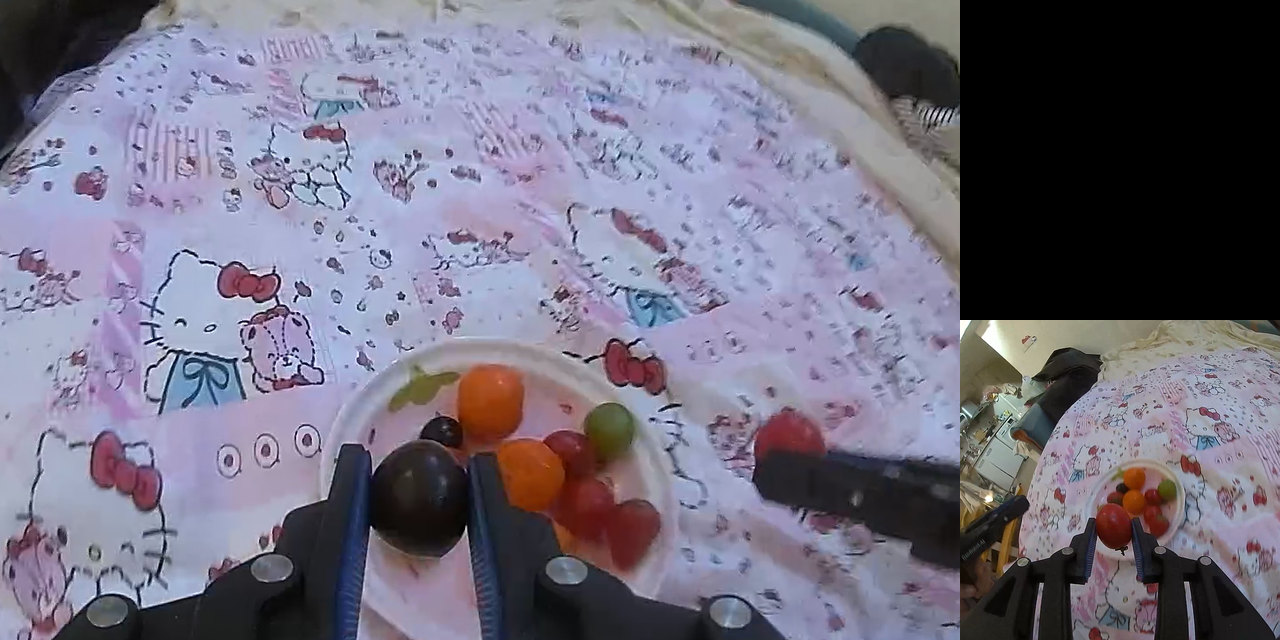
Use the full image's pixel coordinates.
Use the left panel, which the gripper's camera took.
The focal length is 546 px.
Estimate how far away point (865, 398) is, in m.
0.332
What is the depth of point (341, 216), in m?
0.419
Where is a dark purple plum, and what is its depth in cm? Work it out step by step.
Location: (419, 498)
Edge pixels: (417, 556), (421, 440)
Apparent size = √((421 − 417)² + (556 − 440)²) = 116 px
Physical size ≈ 2.5 cm
Distance = focal length × physical size ÷ apparent size = 546 × 2.5 ÷ 116 = 11.8 cm
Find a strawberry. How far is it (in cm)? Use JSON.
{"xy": [634, 533], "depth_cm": 25.2}
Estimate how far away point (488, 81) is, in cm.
60.2
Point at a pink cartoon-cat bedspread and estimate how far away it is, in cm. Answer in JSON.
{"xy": [325, 204], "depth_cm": 42.6}
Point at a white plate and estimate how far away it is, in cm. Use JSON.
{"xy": [364, 398], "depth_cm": 30.1}
